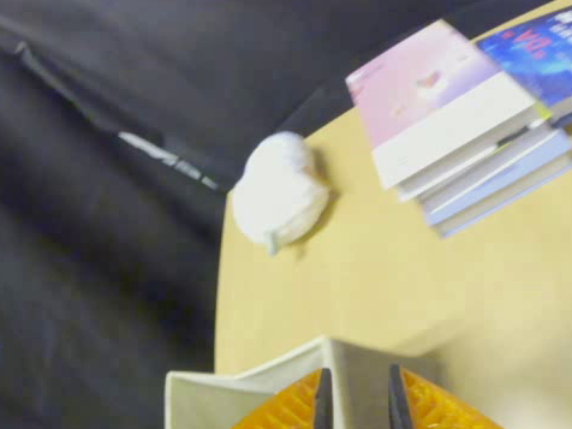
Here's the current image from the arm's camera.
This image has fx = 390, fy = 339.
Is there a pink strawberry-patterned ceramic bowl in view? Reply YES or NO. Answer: NO
